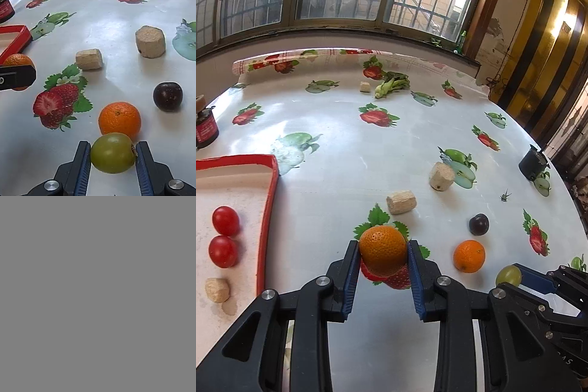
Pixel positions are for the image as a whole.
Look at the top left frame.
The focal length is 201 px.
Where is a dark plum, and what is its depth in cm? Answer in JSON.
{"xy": [167, 96], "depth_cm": 17.2}
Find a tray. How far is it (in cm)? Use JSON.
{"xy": [24, 34], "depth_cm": 29.7}
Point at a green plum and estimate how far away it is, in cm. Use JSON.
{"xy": [113, 153], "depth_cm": 11.1}
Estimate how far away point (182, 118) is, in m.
0.18
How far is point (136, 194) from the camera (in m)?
0.14
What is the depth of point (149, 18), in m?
0.29
